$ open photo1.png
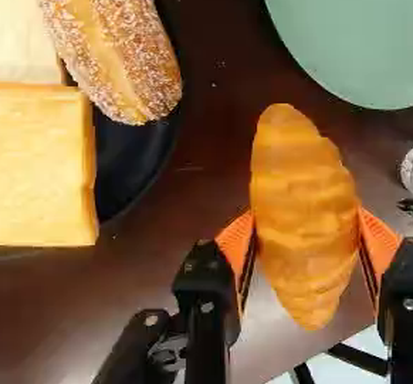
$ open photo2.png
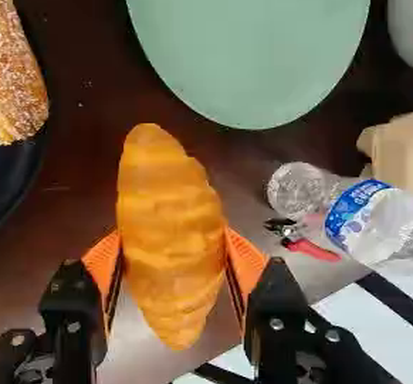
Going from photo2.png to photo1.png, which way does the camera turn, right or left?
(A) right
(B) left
B
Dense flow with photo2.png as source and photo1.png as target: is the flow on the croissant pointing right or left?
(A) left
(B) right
B
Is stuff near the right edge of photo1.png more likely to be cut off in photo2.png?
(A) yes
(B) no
B
